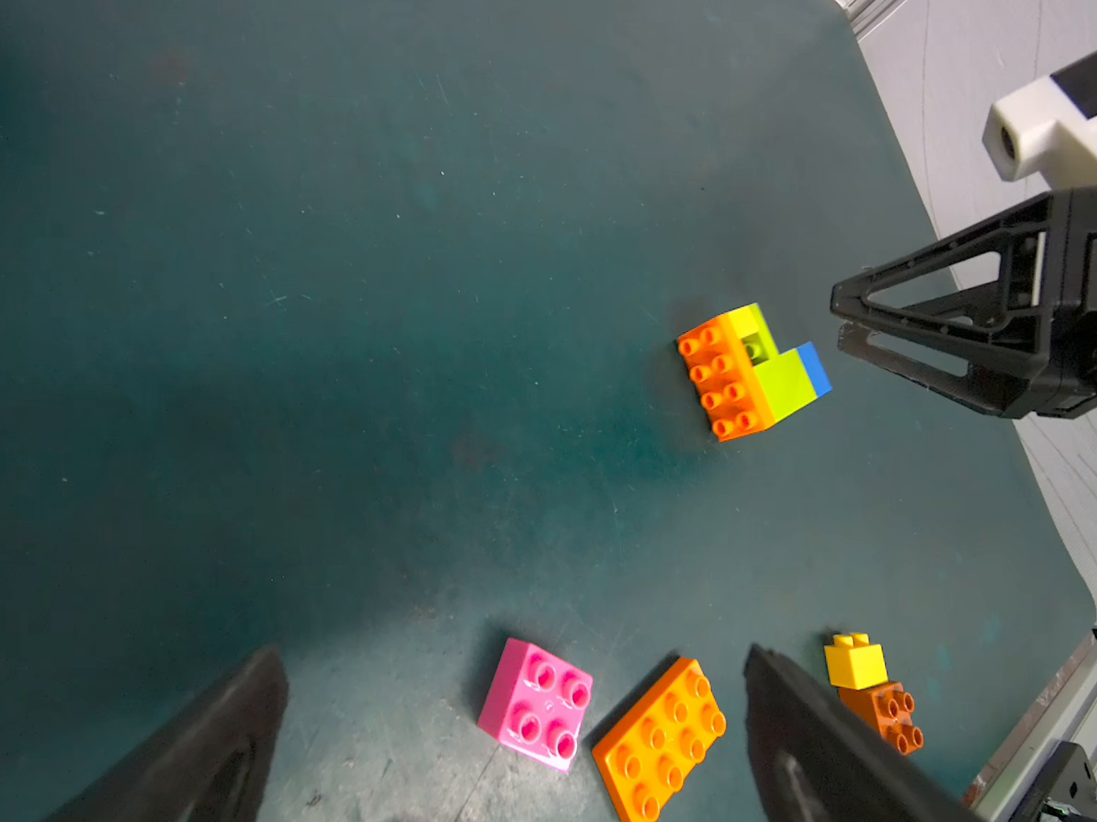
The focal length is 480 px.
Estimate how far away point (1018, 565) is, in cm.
40.9
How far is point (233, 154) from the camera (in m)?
0.188
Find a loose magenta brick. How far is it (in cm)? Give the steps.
Position in the image: (538, 705)
Endpoints: (490, 687), (582, 719)
Size in the image = √((582 − 490)² + (719 − 687)²) = 97 px
True size ≈ 3.6 cm
Distance = focal length × true size / size in the image = 480 × 3.6 / 97 = 17.8 cm
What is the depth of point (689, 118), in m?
0.348
